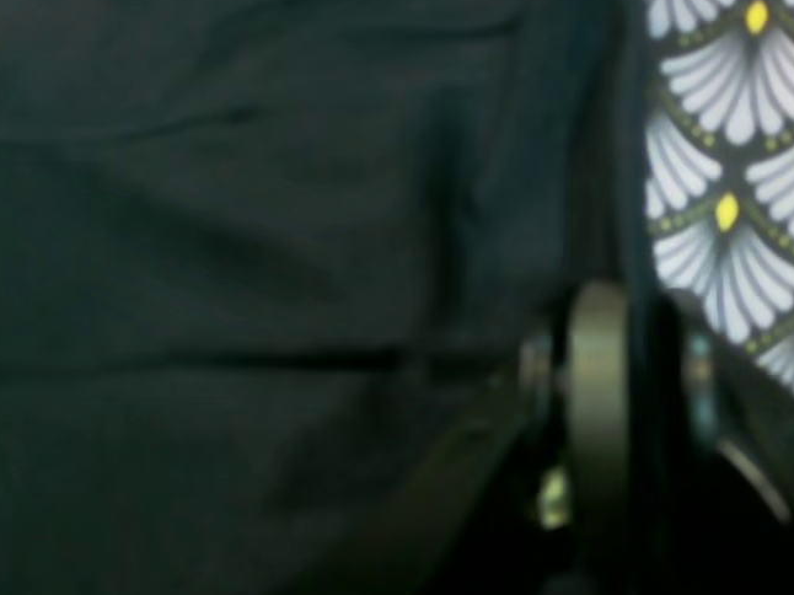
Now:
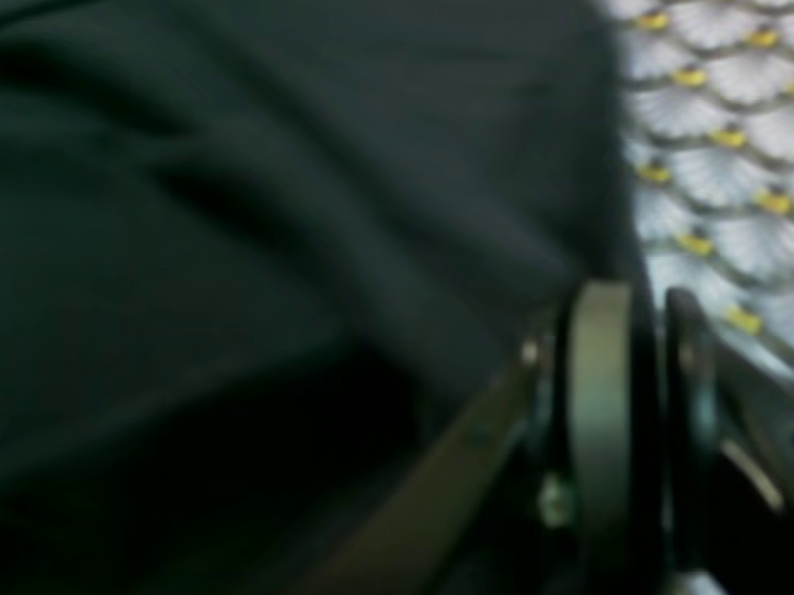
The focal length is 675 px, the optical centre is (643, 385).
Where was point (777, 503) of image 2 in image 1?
on the gripper
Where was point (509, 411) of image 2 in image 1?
on the gripper
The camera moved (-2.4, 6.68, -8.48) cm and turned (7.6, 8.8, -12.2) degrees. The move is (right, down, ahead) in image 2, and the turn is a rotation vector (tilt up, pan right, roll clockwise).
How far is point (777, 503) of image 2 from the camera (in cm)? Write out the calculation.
Same point in image 1: it moves with the camera, so can't triangulate
Depth by eye ≈ 7.4 cm
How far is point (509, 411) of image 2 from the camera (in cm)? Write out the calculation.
Same point in image 1: it moves with the camera, so can't triangulate
Depth by eye ≈ 9.0 cm
